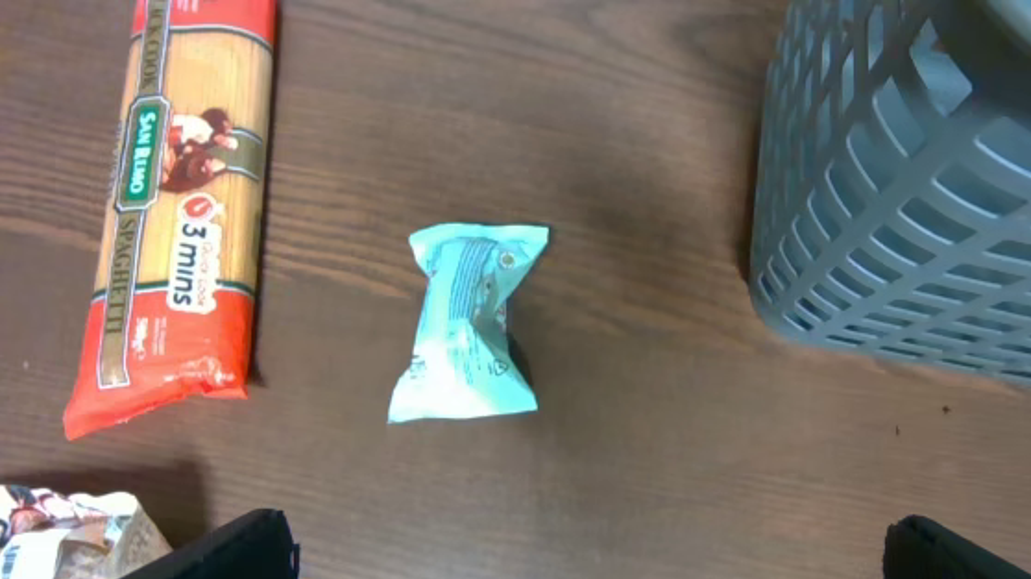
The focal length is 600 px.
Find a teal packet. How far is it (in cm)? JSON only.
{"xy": [462, 381], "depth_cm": 32.3}
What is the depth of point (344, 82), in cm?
41.9
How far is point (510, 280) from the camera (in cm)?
35.5
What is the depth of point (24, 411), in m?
0.33
